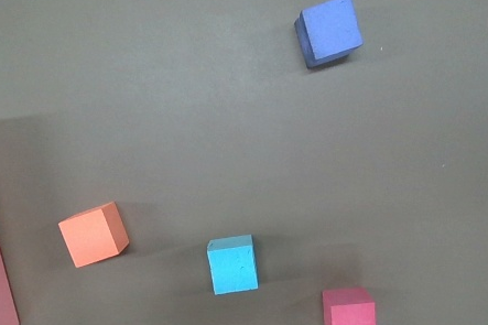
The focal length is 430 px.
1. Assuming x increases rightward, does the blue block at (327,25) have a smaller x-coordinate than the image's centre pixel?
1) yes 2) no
2
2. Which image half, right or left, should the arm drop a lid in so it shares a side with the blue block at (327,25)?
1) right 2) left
1
